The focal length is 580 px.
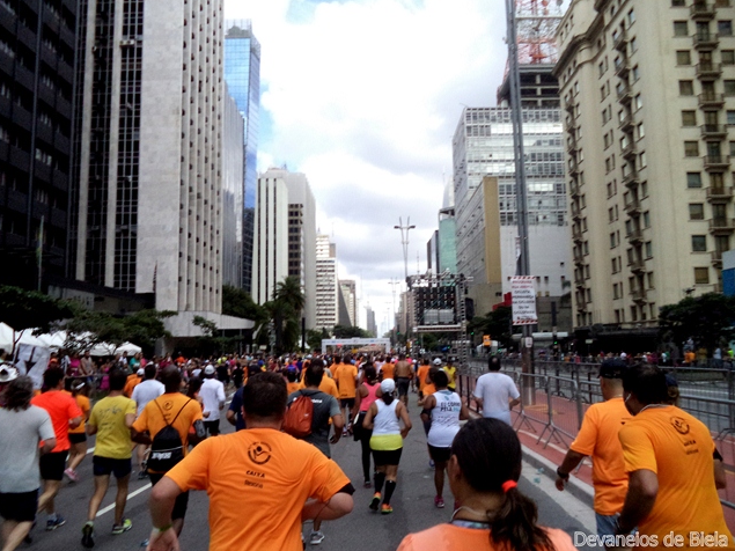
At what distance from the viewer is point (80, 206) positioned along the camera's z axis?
57.7 meters

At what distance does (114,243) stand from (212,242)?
1419 centimetres

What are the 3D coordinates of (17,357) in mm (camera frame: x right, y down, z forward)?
(-10965, 2562, 18187)

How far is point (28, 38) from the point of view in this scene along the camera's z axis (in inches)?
1778

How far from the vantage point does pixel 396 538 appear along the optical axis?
6.32 metres

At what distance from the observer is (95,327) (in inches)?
907

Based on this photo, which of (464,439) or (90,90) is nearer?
(464,439)

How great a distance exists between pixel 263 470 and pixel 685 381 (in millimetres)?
13420

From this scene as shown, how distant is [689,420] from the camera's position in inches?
133

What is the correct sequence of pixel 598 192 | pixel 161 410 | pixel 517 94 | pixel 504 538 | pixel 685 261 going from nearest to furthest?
1. pixel 504 538
2. pixel 161 410
3. pixel 517 94
4. pixel 685 261
5. pixel 598 192

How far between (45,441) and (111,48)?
6398cm

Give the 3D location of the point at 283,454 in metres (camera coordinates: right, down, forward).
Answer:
(-0.45, 0.95, 3.06)

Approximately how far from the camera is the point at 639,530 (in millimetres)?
3313

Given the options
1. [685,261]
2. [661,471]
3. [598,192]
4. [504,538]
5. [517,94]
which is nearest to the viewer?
[504,538]

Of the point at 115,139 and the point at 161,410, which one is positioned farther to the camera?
the point at 115,139

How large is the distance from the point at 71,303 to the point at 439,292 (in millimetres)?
33952

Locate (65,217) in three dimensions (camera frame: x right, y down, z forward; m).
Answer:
(-26.13, -5.05, 50.17)

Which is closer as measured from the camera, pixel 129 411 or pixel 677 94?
pixel 129 411

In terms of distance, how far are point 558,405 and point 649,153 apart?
135ft

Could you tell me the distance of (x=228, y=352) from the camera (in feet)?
196

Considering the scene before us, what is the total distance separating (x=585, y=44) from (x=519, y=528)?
65.2 m

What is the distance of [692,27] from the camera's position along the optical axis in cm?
4704

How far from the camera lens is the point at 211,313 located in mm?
62475
